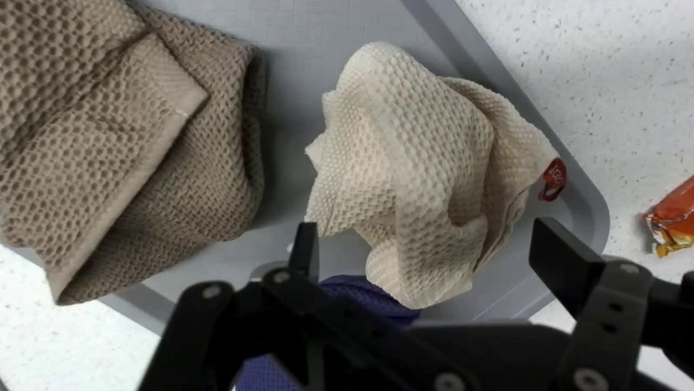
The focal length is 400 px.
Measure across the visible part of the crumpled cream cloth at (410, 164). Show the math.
True size ≈ 13.8 cm
Opposite edges: (332, 90), (499, 248)
Size in pixels = √((499 − 332)² + (248 − 90)²) = 230 px
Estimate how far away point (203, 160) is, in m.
0.215
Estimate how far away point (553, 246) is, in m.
0.141
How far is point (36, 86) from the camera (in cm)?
18.5
